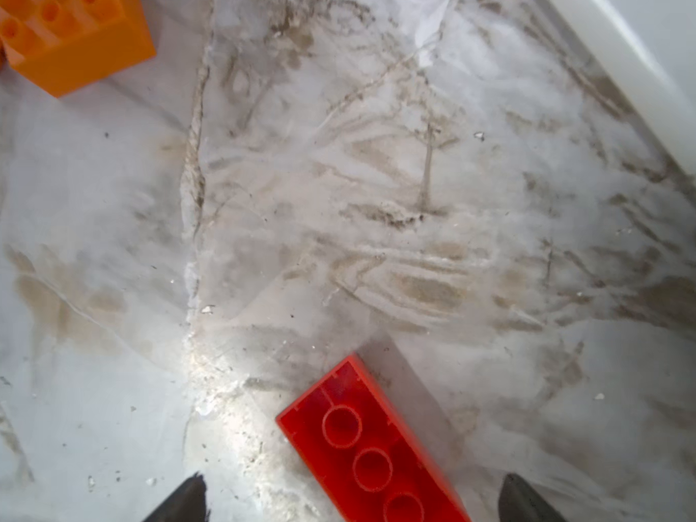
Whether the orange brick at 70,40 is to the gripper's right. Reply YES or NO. NO.
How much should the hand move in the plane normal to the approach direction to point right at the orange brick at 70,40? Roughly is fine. Left by 10 cm and up by 11 cm.
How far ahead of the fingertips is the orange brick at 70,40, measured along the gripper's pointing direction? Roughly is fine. 10 cm.
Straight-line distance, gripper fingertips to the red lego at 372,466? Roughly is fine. 2 cm.
